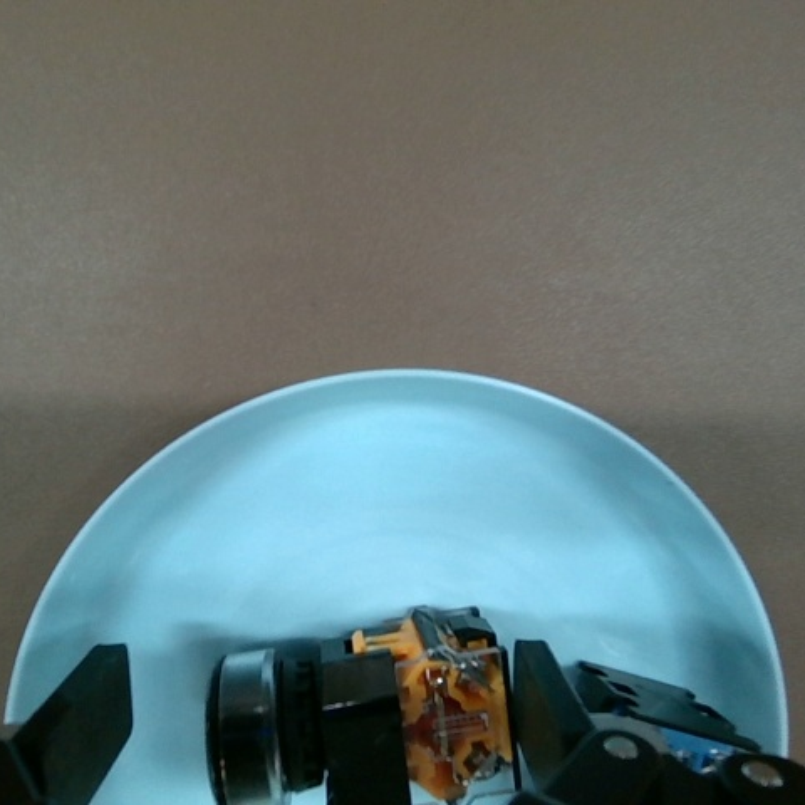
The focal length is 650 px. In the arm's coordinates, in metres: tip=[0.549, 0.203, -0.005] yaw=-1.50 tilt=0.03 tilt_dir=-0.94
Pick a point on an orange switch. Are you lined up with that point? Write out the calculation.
Orange switch: pixel (361, 723)
Spot straight below the gripper: (325, 655)
Offset right in the image ~ 0.009 m
Offset up in the image ~ 0.001 m
Image right, in the arm's axes = (cos(yaw), sin(yaw)) = (cos(-1.50), sin(-1.50)) = (0.071, -0.997)
Image up, in the arm's axes = (-sin(yaw), cos(yaw)) = (0.997, 0.071)
Move = offset right * image right + offset up * image up = 0.009 * (0.071, -0.997) + 0.001 * (0.997, 0.071) = (0.002, -0.009) m
Target = tip + move = (0.549, 0.203) + (0.002, -0.009) = (0.551, 0.194) m
Length of the move = sqrt(0.002**2 + (-0.009)**2) = 0.009 m
Lined up (within 0.02 m)? 0.009 < 0.02, so yes
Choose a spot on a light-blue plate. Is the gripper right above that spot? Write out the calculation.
Light-blue plate: pixel (396, 505)
Spot straight below the gripper: (325, 655)
Offset right in the image ~ 0.020 m
Offset up in the image ~ 0.037 m
Image right, in the arm's axes = (cos(yaw), sin(yaw)) = (cos(-1.50), sin(-1.50)) = (0.071, -0.997)
Image up, in the arm's axes = (-sin(yaw), cos(yaw)) = (0.997, 0.071)
Move = offset right * image right + offset up * image up = 0.020 * (0.071, -0.997) + 0.037 * (0.997, 0.071) = (0.038, -0.017) m
Target = tip + move = (0.549, 0.203) + (0.038, -0.017) = (0.587, 0.186) m
Length of the move = sqrt(0.038**2 + (-0.017)**2) = 0.042 m
Lined up (within 0.02 m)? 0.042 >= 0.02, so no
